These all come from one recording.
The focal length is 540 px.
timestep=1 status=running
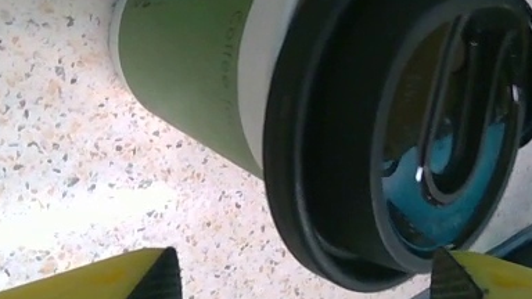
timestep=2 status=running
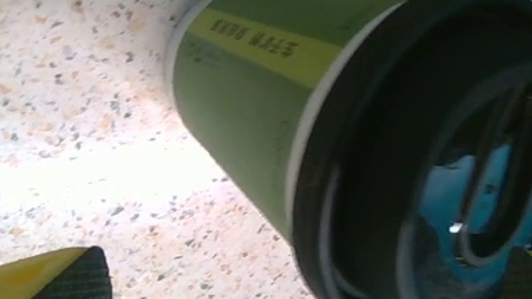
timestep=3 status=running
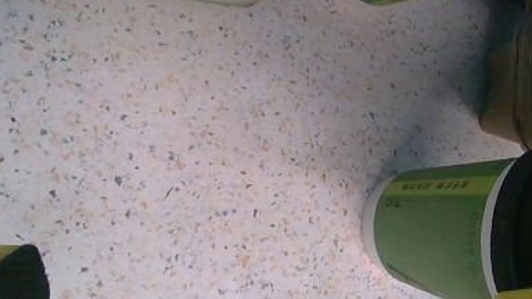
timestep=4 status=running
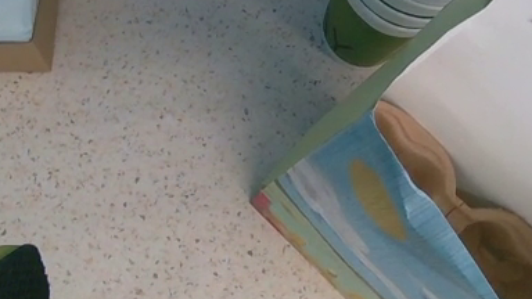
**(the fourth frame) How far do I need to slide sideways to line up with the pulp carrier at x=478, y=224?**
Right by 11.9 cm

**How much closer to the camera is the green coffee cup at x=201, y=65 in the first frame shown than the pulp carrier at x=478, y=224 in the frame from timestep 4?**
22.9 cm

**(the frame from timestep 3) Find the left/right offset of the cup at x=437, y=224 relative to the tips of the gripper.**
Right by 6.4 cm

